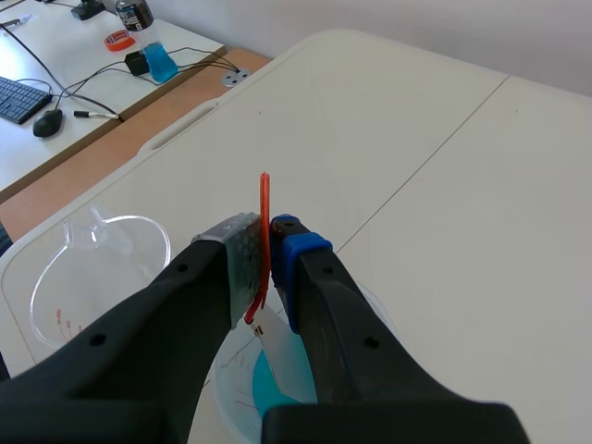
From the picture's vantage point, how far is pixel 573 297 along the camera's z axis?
257mm

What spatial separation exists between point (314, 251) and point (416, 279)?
0.206 m

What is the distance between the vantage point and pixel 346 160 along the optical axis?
1.214ft

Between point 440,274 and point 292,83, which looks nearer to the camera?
point 440,274

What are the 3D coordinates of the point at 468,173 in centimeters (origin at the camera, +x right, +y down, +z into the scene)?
(15.5, -4.3, 33.5)

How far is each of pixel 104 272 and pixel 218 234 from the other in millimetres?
285

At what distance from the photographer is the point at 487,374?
0.239m

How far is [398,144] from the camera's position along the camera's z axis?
0.370m

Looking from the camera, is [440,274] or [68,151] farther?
[68,151]

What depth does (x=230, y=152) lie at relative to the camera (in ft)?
1.327

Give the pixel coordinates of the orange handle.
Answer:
[263, 208]

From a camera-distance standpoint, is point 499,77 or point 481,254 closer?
point 481,254

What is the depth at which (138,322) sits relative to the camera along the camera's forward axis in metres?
0.068

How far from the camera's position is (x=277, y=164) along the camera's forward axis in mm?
382

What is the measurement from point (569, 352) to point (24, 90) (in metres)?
1.278

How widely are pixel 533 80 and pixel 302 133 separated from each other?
370 mm

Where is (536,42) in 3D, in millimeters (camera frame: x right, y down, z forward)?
(317, -241, 483)

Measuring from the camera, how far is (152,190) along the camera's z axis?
0.388 meters
